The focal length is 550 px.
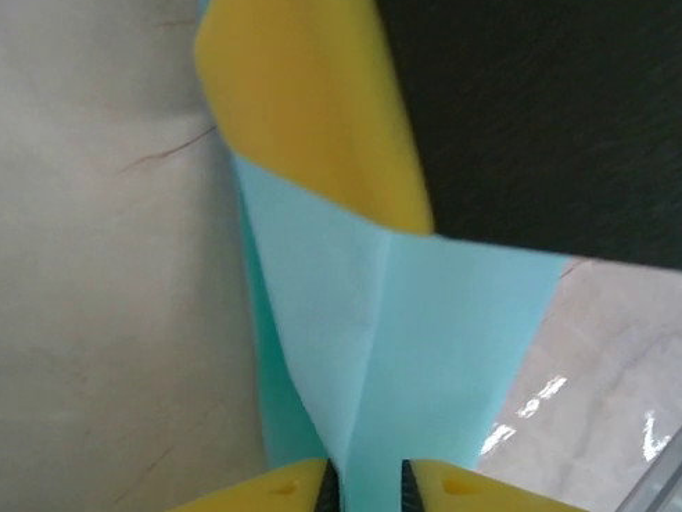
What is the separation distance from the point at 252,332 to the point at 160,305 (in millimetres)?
17

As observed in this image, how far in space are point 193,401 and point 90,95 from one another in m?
0.050

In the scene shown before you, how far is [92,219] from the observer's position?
0.268 feet

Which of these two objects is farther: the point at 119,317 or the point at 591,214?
the point at 119,317

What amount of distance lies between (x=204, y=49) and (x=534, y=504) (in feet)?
0.236

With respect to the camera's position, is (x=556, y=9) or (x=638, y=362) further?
(x=638, y=362)

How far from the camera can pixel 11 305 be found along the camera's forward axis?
0.076 meters

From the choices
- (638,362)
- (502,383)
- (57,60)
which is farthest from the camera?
(638,362)

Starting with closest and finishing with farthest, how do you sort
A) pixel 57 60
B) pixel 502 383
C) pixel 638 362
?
pixel 57 60 → pixel 502 383 → pixel 638 362

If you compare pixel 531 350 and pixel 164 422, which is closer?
pixel 164 422

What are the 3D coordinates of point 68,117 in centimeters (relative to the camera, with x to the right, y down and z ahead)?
(-3.9, -2.0, 7.9)

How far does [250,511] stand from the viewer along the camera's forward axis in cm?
7.0

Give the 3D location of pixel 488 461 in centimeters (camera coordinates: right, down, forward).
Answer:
(3.9, 5.4, 13.9)

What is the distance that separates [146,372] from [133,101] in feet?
0.137

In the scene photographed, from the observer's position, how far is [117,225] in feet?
0.275

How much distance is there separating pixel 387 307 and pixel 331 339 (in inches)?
0.64

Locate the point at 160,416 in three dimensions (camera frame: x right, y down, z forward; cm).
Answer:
(-2.9, 2.6, 8.8)

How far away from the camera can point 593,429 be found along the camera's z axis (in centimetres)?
17.0

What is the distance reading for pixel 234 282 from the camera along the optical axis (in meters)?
0.095

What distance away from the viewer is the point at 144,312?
0.284 feet

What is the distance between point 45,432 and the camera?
7.9 centimetres

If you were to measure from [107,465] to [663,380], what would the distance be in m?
0.196

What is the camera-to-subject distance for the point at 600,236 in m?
0.047
